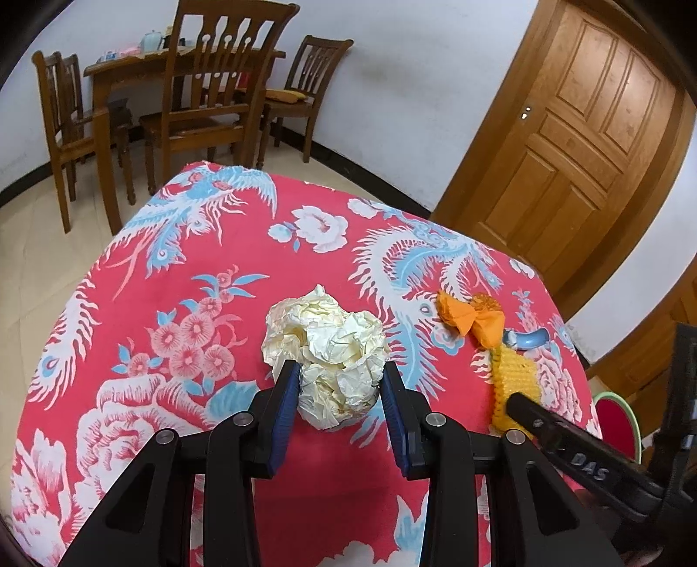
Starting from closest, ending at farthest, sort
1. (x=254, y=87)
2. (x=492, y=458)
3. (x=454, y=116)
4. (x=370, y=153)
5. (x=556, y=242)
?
(x=492, y=458), (x=254, y=87), (x=454, y=116), (x=556, y=242), (x=370, y=153)

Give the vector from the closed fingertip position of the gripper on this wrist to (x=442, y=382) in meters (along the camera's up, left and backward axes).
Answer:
(-0.027, -0.074, -0.053)

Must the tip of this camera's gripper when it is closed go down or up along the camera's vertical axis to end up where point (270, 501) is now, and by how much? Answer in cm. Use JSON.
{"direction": "down", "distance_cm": 6.7}

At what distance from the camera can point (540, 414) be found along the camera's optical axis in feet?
0.404

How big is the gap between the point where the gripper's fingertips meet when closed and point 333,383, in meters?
0.023

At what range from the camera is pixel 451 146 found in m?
1.155

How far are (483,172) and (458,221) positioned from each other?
36.3 centimetres

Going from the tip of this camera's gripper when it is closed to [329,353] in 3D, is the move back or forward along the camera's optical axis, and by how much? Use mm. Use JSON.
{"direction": "back", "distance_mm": 20}

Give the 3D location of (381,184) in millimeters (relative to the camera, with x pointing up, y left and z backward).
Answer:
(695, -238, -1526)

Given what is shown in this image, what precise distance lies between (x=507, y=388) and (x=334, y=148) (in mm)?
1798

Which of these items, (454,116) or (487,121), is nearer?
(487,121)

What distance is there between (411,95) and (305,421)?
5.193ft

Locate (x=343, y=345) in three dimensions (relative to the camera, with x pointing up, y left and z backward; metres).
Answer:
(-0.019, 0.000, -0.112)

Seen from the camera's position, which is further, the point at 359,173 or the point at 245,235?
the point at 359,173

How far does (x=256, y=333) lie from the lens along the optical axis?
0.543ft

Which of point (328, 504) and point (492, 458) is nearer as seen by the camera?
point (492, 458)

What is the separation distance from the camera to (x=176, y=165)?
127.0cm

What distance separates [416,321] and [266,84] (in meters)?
2.216

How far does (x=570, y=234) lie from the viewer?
1.060 m

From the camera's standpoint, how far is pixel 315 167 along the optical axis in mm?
1645

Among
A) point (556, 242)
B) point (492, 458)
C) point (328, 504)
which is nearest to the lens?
point (492, 458)

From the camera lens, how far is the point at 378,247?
266mm

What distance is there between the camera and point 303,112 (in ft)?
4.315

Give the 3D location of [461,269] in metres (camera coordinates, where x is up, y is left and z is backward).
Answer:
(0.034, -0.140, -0.295)

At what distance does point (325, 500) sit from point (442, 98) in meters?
1.556

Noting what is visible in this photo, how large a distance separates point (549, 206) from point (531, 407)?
1500 millimetres

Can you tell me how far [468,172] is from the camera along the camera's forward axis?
1.148 metres
